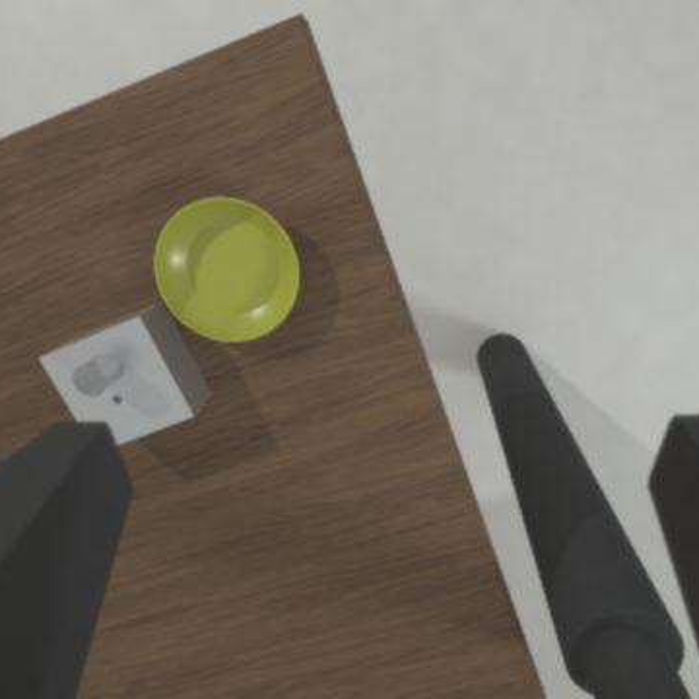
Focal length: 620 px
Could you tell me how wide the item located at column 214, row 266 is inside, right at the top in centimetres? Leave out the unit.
8.9
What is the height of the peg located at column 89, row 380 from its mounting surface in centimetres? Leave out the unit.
2.3
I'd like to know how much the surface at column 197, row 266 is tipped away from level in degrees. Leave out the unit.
1
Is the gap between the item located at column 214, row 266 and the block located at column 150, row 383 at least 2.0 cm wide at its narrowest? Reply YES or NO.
NO.
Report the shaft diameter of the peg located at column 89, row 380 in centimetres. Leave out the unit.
2.1
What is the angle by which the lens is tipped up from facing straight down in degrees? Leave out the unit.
19
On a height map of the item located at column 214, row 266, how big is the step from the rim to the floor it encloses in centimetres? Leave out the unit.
1.5
